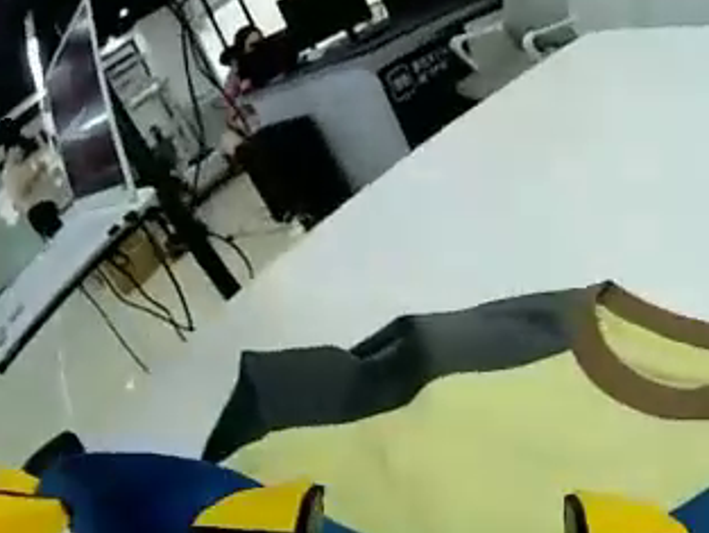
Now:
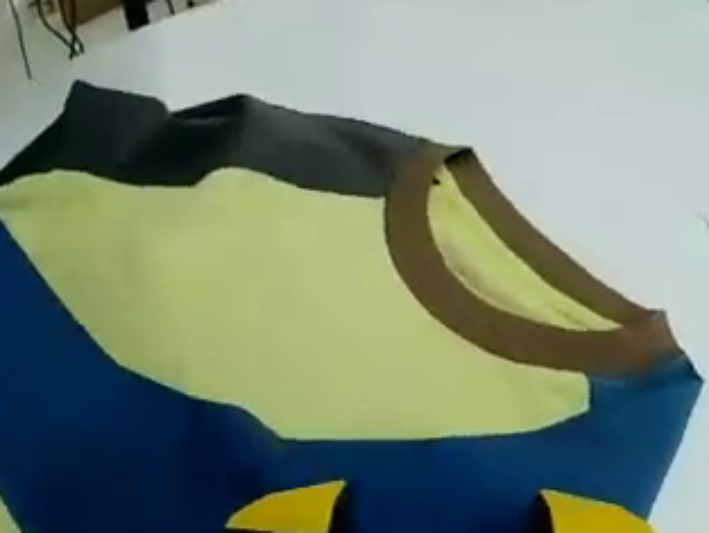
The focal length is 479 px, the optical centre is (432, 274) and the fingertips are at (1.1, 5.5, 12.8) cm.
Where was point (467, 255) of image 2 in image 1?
[652, 361]
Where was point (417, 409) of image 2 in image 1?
[678, 483]
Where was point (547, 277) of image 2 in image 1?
out of view
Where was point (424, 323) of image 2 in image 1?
[653, 424]
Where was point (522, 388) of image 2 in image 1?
out of view
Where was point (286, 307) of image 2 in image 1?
[544, 461]
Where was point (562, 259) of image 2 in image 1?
out of view
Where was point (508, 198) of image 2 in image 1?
[653, 303]
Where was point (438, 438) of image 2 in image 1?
[701, 494]
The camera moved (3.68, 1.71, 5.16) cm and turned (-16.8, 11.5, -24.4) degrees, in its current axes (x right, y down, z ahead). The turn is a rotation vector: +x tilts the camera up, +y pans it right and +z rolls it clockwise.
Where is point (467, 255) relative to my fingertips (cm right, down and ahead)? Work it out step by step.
In image 1: (652, 361)
Lens distortion: too large to triangulate
Estimated depth ≈ 19.4 cm
Right of the camera = (x - centre x) * depth / focal length = (467 - 432) * 19.4 / 479 = 1.4 cm
Down from the camera = (y - centre y) * depth / focal length = (255 - 274) * 19.4 / 479 = -0.8 cm
From the fingertips = (right, down, depth) - fingertips = (1.4, -0.8, 19.4) - (1.1, 5.5, 12.8) = (0.3, -6.3, 6.6) cm
Would closing now pinch that exact spot? no
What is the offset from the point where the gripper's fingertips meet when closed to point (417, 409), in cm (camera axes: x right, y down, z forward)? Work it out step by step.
In image 1: (678, 483)
Lens distortion: too large to triangulate
Estimated depth ≈ 15.1 cm
Right of the camera = (x - centre x) * depth / focal length = (417 - 432) * 15.1 / 479 = -0.5 cm
Down from the camera = (y - centre y) * depth / focal length = (409 - 274) * 15.1 / 479 = 4.3 cm
From the fingertips = (right, down, depth) - fingertips = (-0.5, 4.3, 15.1) - (1.1, 5.5, 12.8) = (-1.6, -1.2, 2.3) cm
Would closing now pinch that exact spot? no
